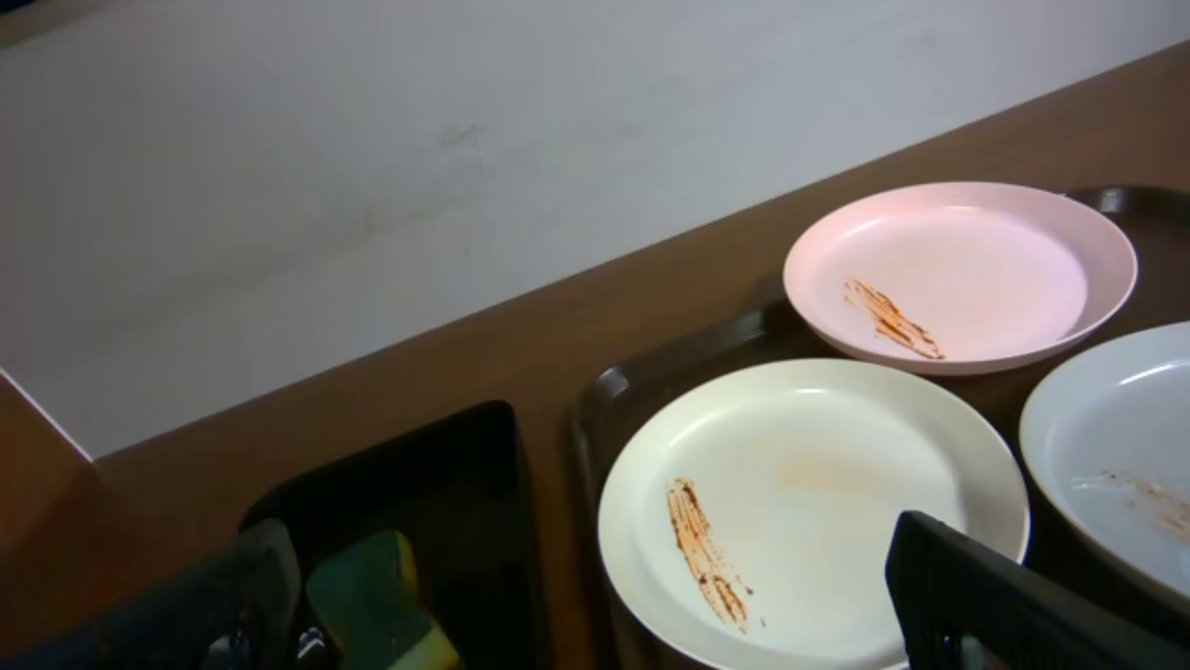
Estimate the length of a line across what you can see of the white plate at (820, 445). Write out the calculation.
Actual size ≈ 18.8 cm
Opposite edges: (599, 514), (1027, 514)
Apparent size = 1027 - 599 = 428 px
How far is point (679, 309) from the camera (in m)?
0.497
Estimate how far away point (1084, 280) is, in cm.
35.8
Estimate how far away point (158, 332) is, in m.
0.617
